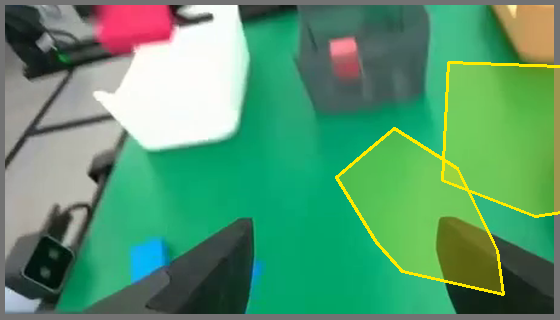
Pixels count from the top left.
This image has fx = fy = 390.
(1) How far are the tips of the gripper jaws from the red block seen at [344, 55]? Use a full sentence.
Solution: The gap from the gripper tips to the red block seen at [344, 55] is around 0.274 m.
